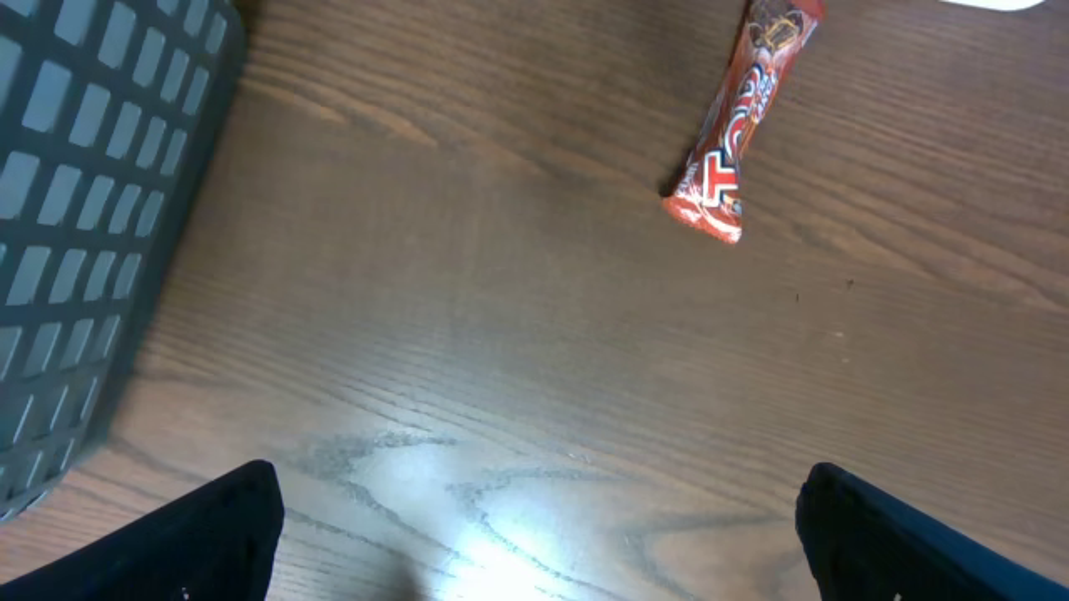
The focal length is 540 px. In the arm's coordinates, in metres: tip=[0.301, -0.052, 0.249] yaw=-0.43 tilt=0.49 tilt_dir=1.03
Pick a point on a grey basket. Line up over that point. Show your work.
Grey basket: at (121, 69)
Where the gripper would land: (513, 363)
Error right in the picture ≈ -0.177 m
Error up in the picture ≈ 0.138 m
Picture right, in the arm's axes = (cos(yaw), sin(yaw)) = (cos(-0.43), sin(-0.43)) = (0.909, -0.417)
Picture up, in the arm's axes = (-sin(yaw), cos(yaw)) = (0.417, 0.909)
Move = error right × picture right + error up × picture up = -0.177 × (0.909, -0.417) + 0.138 × (0.417, 0.909) = (-0.103, 0.199) m
Target = tip + move = (0.301, -0.052) + (-0.103, 0.199) = (0.198, 0.147) m
Distance to move = √((-0.103)² + 0.199²) = 0.224 m
Lined up before moving (within 0.02 m)? 0.224 ≥ 0.02, so no
